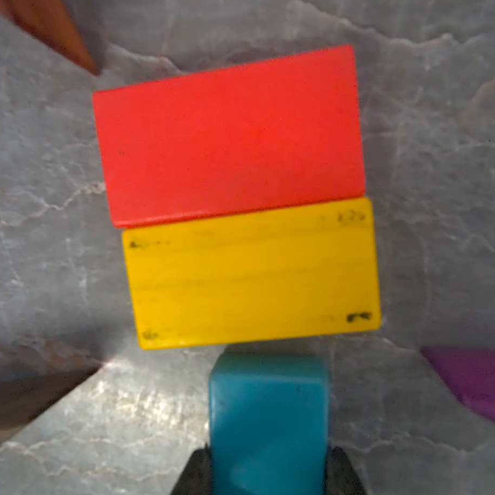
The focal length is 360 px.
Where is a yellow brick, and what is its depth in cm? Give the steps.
Position in the image: (276, 273)
Opposite edges: (131, 293), (376, 262)
Size in pixels = sqrt((376 - 131)^2 + (293 - 262)^2) = 247 px
Actual size ≈ 5.7 cm
Distance = focal length * actual size / size in pixels = 360 * 5.7 / 247 = 8.3 cm
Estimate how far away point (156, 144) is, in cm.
8.2
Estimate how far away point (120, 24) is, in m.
0.093
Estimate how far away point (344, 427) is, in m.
0.101
